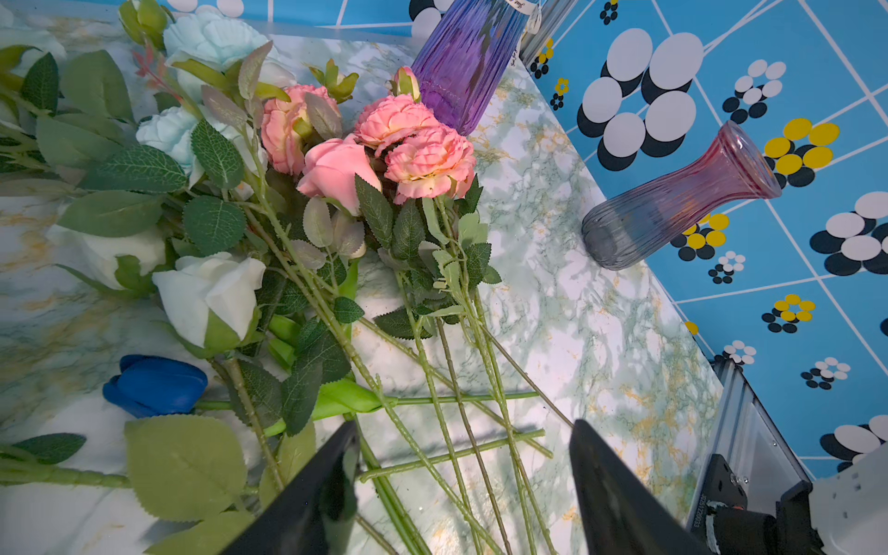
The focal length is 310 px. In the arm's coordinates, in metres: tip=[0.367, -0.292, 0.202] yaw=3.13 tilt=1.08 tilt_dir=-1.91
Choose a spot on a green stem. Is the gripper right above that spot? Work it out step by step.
Green stem: at (371, 475)
Where the gripper would land: (334, 445)
Error right in the picture: about 0.028 m
Error up in the picture: about -0.018 m
Picture right, in the arm's axes = (cos(yaw), sin(yaw)) = (cos(3.13), sin(3.13)) = (-1.000, 0.012)
Picture up, in the arm's axes = (-sin(yaw), cos(yaw)) = (-0.012, -1.000)
Move = error right * picture right + error up * picture up = 0.028 * (-1.000, 0.012) + (-0.018) * (-0.012, -1.000) = (-0.028, 0.018) m
New position = tip + move = (0.367, -0.292) + (-0.028, 0.018) = (0.339, -0.274) m
Distance to move = sqrt((-0.028)^2 + 0.018^2) = 0.033 m
Lined up (within 0.02 m)? 0.033 >= 0.02, so no
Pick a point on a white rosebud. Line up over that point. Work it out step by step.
White rosebud: at (208, 284)
Where the gripper would land: (334, 445)
Error right in the picture: about -0.099 m
Error up in the picture: about 0.077 m
Picture right, in the arm's axes = (cos(yaw), sin(yaw)) = (cos(3.13), sin(3.13)) = (-1.000, 0.012)
Picture up, in the arm's axes = (-sin(yaw), cos(yaw)) = (-0.012, -1.000)
Move = error right * picture right + error up * picture up = -0.099 * (-1.000, 0.012) + 0.077 * (-0.012, -1.000) = (0.098, -0.078) m
New position = tip + move = (0.367, -0.292) + (0.098, -0.078) = (0.465, -0.370) m
Distance to move = sqrt(0.098^2 + (-0.078)^2) = 0.125 m
Already lined up (within 0.02 m)? 0.125 >= 0.02, so no
